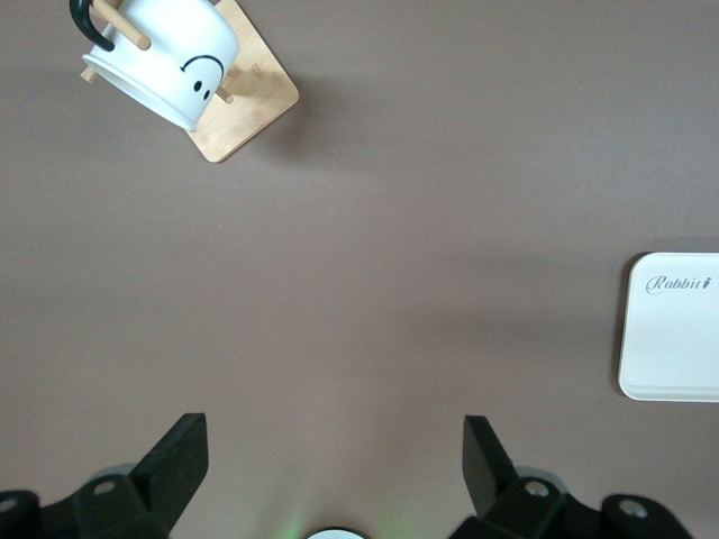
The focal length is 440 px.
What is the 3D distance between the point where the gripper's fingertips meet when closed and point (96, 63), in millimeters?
321

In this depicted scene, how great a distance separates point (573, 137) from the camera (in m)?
0.59

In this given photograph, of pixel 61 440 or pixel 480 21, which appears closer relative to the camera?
pixel 480 21

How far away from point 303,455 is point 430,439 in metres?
0.20

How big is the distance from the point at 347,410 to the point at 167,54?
21.00 inches

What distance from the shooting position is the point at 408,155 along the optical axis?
23.85 inches

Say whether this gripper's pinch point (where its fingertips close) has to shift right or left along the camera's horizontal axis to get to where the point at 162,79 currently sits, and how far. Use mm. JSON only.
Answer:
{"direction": "left", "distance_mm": 138}

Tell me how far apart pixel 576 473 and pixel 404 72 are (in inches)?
25.70

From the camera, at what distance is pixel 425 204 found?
61.6 centimetres

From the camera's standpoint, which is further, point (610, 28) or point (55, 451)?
point (55, 451)

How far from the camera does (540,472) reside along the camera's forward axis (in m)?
0.68

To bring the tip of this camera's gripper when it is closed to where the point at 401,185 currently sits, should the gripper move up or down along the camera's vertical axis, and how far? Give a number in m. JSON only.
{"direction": "up", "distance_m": 0.187}

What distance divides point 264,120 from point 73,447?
2.030 ft

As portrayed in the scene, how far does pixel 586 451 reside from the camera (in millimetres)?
667

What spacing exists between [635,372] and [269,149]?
62.0cm

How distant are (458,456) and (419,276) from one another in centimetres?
29.4

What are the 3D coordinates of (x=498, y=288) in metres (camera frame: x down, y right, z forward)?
(0.020, 0.196, 0.631)

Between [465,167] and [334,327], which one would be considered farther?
[334,327]

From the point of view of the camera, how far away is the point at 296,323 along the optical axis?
2.158 ft

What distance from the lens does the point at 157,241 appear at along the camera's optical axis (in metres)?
0.65

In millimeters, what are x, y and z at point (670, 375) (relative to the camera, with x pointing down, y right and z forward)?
(148, 449, 631)

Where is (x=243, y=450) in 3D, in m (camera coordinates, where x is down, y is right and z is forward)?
(0.285, -0.194, 0.700)

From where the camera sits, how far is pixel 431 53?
58.1 centimetres

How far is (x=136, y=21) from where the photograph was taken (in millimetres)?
306

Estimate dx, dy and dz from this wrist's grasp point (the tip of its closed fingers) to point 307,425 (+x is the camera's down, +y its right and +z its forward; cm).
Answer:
(17.6, -7.8, 52.2)
